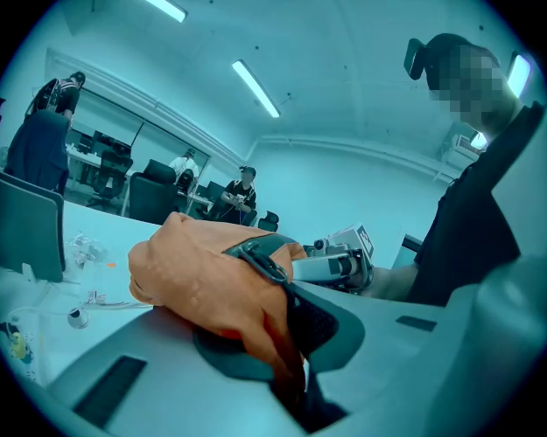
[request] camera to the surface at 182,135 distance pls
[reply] 2272 millimetres
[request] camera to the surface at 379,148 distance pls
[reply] 1636 millimetres
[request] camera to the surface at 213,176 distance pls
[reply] 3135 millimetres
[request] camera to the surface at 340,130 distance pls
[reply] 2151 millimetres
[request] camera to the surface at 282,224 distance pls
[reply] 2494 millimetres
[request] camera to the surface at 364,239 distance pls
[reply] 201 millimetres
